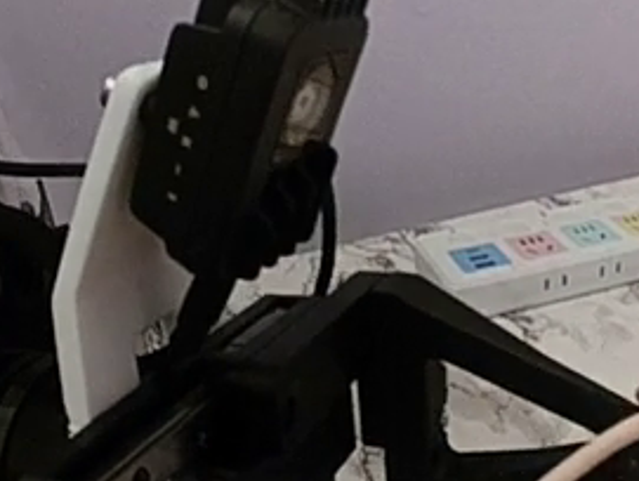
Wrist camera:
Q: From this vantage point, how far off is the spot at x=88, y=394? [meters]
A: 0.147
Q: How far is the spot at x=479, y=88 located from the spot at x=503, y=38? [meters]
A: 0.050
Q: the depth at the spot at x=536, y=114? [meters]
A: 0.735
Q: What's the range from the camera to the spot at x=479, y=269? [meters]
A: 0.510
Q: i need the depth for the spot at x=550, y=192
[meters]
A: 0.774
Q: Depth of the spot at x=479, y=88 from the viewer? [meters]
A: 0.709
